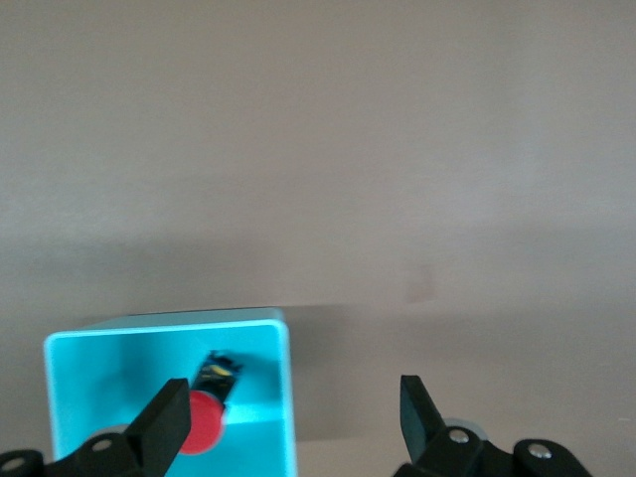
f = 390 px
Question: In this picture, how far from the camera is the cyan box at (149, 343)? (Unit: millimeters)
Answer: About 294 mm from the camera.

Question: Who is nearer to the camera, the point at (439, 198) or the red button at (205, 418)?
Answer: The red button at (205, 418), I think.

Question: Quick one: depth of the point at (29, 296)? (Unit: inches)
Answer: Around 11.4 in.

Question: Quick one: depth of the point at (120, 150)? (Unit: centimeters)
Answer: It's 28.7 cm away.

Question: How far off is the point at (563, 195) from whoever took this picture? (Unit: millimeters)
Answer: Somewhere near 305 mm.

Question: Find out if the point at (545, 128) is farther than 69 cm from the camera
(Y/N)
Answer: N.

